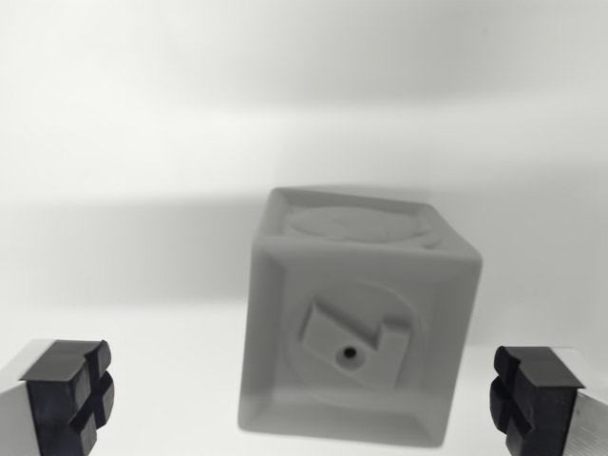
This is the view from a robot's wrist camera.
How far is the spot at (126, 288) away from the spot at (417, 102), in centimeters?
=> 11.9 centimeters
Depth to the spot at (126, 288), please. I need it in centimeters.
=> 17.3 centimeters
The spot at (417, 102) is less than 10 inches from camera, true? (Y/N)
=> Y
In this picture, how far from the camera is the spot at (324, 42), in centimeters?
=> 14.8 centimeters
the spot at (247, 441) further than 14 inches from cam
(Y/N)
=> N
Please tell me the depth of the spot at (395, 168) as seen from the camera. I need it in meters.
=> 0.159 meters
